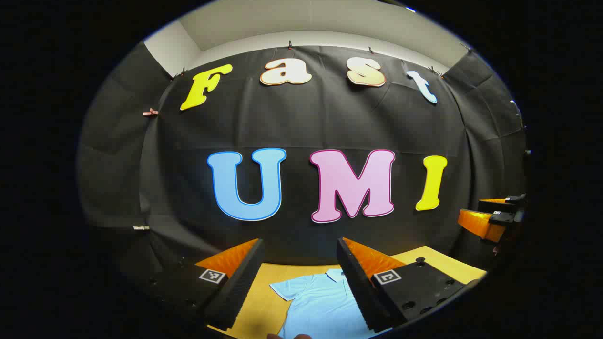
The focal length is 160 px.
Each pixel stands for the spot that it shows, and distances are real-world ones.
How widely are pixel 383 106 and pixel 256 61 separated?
2.328ft

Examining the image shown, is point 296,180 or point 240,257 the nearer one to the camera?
point 240,257

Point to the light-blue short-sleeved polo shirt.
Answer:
(318, 303)

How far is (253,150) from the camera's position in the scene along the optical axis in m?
0.565

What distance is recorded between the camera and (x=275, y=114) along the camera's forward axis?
57.8 cm

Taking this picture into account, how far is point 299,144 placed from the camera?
1.866 ft

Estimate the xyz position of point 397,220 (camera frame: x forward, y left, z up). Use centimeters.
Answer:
(55.9, -44.0, -26.3)

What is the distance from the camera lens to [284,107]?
1.907ft

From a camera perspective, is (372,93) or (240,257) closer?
(240,257)

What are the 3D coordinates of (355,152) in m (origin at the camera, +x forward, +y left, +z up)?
(0.559, -0.208, 0.073)

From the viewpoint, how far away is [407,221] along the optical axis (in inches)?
21.93

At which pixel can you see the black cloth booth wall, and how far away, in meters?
[302,126], 0.575 meters

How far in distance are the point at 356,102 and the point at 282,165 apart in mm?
446

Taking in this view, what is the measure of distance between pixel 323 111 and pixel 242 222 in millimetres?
615

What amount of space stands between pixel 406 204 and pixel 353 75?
756 mm

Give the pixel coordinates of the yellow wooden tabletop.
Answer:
[257, 297]

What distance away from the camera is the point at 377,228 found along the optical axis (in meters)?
0.563

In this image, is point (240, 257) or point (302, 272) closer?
point (240, 257)

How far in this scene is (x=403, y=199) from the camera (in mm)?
552

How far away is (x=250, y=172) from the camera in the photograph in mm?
562
